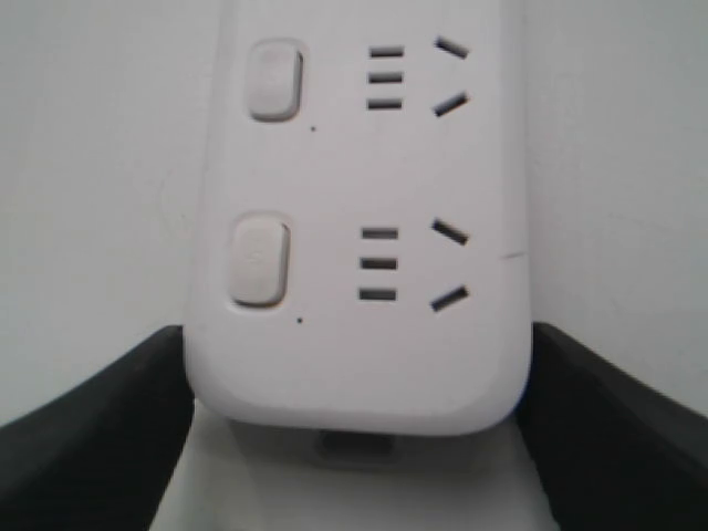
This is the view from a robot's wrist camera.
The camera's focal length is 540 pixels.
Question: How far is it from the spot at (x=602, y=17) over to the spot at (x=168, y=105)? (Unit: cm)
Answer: 12.6

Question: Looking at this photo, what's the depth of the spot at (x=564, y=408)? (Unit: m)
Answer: 0.099

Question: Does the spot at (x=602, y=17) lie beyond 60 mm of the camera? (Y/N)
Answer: Y

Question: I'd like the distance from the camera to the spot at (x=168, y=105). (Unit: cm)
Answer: 16.1

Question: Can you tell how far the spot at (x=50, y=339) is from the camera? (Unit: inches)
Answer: 5.8

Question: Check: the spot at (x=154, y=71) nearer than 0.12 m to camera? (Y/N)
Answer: N

